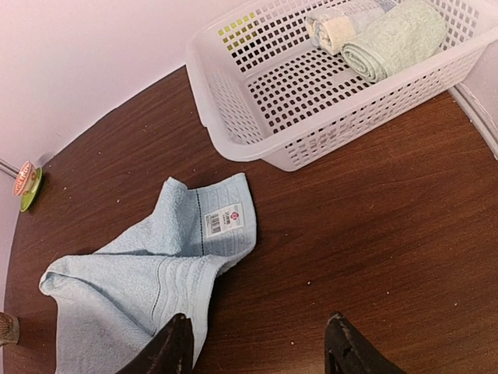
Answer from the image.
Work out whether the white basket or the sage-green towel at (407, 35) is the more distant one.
the white basket
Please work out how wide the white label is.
about 28 millimeters
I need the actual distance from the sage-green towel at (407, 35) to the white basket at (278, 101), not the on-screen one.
about 190 millimeters
